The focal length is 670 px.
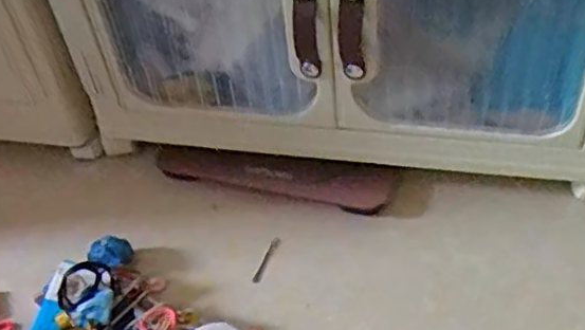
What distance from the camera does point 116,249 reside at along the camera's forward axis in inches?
25.67

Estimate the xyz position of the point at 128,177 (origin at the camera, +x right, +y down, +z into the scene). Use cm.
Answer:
(-18.2, 1.4, 75.4)

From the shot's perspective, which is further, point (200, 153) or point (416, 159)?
point (200, 153)

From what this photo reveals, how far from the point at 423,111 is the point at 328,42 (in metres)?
0.116

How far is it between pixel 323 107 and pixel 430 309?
21.1cm

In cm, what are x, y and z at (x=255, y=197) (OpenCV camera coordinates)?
(-3.9, 3.4, 71.7)

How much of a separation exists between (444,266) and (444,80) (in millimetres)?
175

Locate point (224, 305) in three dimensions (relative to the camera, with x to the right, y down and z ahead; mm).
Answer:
(-61, 127, 607)

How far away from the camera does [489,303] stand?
0.598 m

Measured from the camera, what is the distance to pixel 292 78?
61.6cm

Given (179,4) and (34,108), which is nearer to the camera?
(179,4)

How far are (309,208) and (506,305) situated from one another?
0.216 meters

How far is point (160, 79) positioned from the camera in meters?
0.689

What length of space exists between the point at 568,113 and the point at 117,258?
1.425 feet

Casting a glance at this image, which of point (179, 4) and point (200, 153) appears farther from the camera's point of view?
point (200, 153)

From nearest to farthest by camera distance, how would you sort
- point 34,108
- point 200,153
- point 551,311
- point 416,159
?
1. point 551,311
2. point 416,159
3. point 200,153
4. point 34,108

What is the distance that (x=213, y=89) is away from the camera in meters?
0.667

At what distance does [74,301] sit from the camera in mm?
598

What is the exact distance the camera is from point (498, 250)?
0.634 metres

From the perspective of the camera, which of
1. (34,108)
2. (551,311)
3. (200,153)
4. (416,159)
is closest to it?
(551,311)

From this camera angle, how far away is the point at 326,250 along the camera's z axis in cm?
65.3

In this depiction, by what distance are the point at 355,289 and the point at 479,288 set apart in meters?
0.114

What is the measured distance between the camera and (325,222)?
0.679 metres
